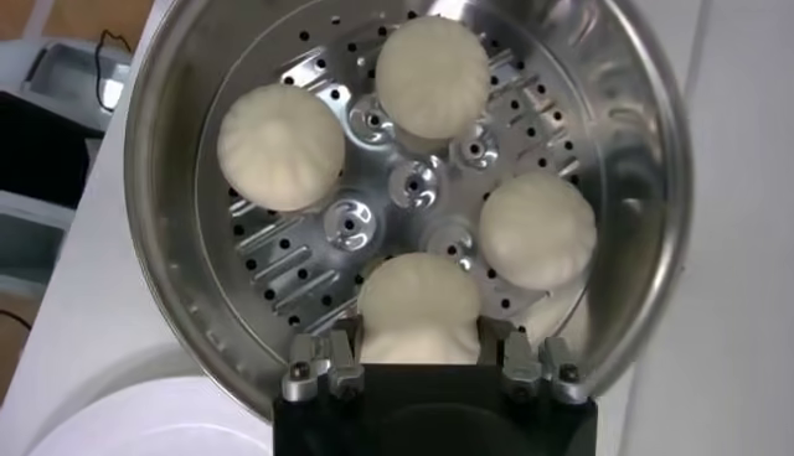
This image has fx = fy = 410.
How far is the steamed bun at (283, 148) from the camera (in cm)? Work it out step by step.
Real size: about 7.3 cm
Edges: (224, 119), (337, 175)
Apparent size = sqrt((337 - 224)^2 + (175 - 119)^2) = 126 px
Distance = focal length * real size / apparent size = 410 * 7.3 / 126 = 23.8 cm
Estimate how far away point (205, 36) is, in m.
0.221
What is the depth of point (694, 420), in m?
0.440
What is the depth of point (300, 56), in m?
0.277
